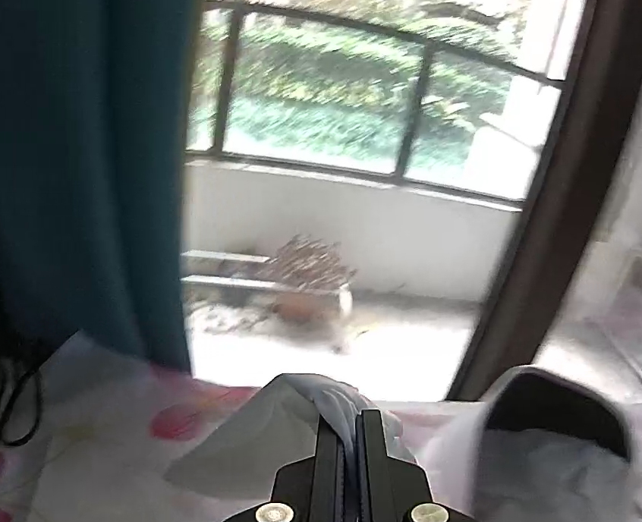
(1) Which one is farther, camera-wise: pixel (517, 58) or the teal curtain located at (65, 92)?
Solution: pixel (517, 58)
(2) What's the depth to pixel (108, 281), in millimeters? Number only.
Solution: 296
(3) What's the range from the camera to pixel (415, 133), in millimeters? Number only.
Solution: 1829
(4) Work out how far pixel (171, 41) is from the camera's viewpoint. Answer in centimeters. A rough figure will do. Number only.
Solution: 22
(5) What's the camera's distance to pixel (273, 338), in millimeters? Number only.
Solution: 1640
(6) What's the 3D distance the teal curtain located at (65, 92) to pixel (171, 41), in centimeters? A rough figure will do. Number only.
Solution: 6
